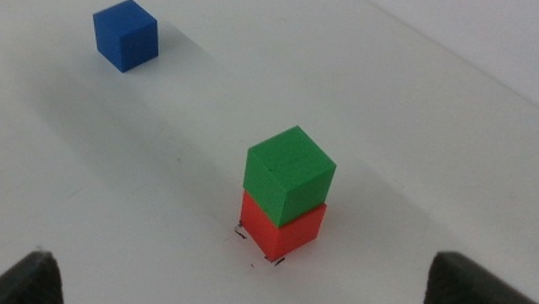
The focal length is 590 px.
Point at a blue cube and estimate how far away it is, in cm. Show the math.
Location: (126, 24)
Edge pixels: (112, 6), (141, 63)
Apparent size = √((141 - 112)² + (63 - 6)²) = 64 px
Actual size ≈ 6.6 cm
Depth = focal length × actual size / apparent size = 590 × 6.6 / 64 = 60.8 cm
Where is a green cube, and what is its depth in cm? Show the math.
Location: (288, 173)
Edge pixels: (262, 143), (315, 206)
Apparent size = √((315 - 262)² + (206 - 143)²) = 82 px
Actual size ≈ 6.7 cm
Depth = focal length × actual size / apparent size = 590 × 6.7 / 82 = 48.2 cm
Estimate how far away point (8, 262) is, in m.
0.49
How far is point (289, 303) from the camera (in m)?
0.48
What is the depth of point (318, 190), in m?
0.46
